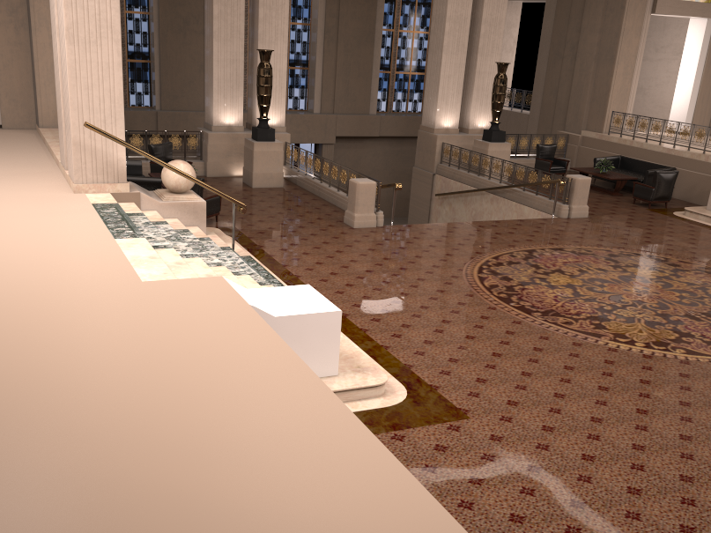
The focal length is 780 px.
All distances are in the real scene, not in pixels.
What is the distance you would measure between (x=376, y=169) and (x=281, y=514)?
24401mm

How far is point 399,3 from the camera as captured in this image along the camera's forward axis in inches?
1052

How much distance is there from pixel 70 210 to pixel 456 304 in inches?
198

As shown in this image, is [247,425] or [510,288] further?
[510,288]

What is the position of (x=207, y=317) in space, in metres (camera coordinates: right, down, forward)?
(-1.23, 0.42, 6.40)

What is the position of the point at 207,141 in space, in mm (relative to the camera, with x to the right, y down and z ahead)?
(-3300, -2771, 17557)

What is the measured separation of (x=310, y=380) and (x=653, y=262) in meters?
9.31

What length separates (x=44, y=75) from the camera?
15325mm

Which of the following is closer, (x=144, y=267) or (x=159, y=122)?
(x=144, y=267)

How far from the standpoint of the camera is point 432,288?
35.5 feet

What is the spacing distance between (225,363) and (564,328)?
5413 mm

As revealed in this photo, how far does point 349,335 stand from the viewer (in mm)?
8887

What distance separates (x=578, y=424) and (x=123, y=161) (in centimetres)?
703

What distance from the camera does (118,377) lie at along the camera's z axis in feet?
17.0

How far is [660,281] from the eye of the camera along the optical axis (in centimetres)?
1197

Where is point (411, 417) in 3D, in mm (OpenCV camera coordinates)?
(517, 1377, 7020)

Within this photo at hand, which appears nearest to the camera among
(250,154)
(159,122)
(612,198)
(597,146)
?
(250,154)

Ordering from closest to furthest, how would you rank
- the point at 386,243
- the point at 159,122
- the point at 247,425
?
the point at 247,425
the point at 386,243
the point at 159,122

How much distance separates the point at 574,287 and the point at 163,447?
8240mm

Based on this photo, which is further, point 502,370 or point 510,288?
point 510,288

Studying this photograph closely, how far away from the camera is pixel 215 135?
17522mm

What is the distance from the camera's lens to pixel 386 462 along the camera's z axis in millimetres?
4355

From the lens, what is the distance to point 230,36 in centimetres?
1736
